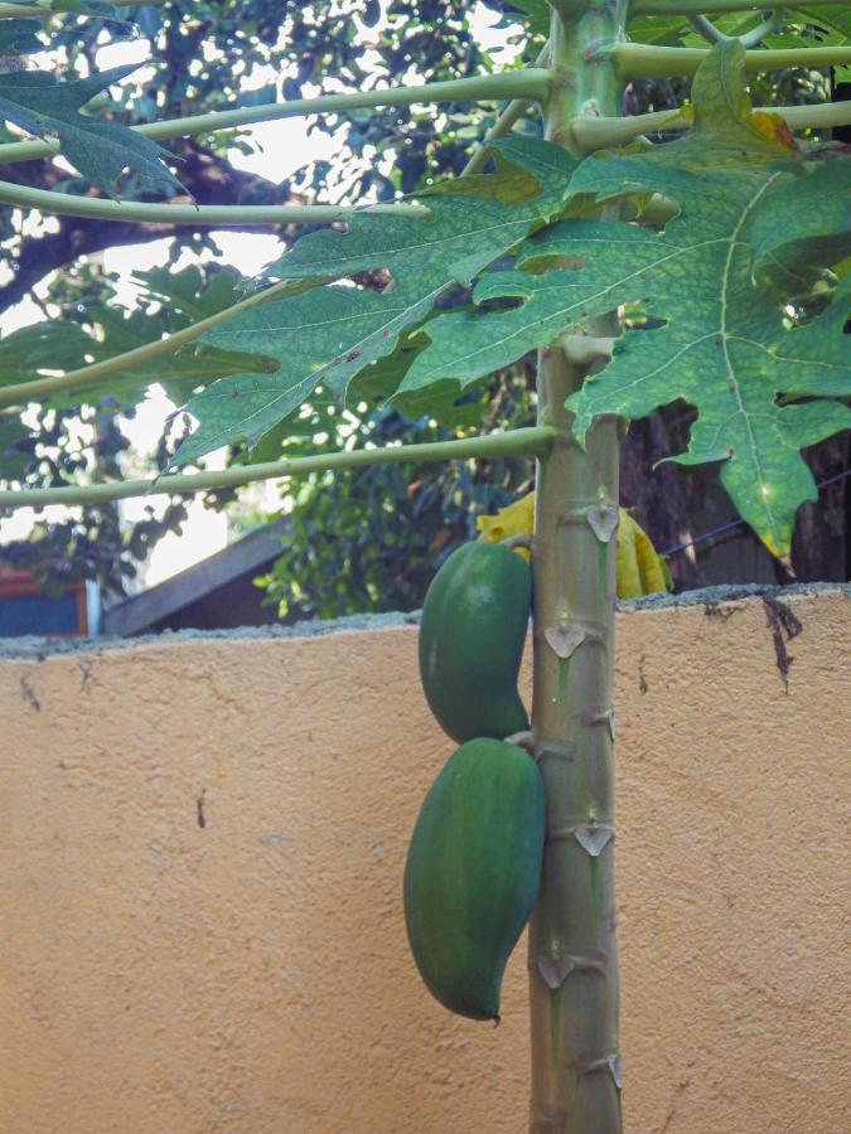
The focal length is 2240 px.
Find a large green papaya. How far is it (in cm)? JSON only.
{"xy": [473, 872], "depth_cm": 151.0}
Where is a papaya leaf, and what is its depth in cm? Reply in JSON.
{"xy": [364, 313], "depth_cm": 147.0}
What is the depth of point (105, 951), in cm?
214.4
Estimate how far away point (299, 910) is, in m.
2.081
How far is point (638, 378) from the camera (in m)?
1.318
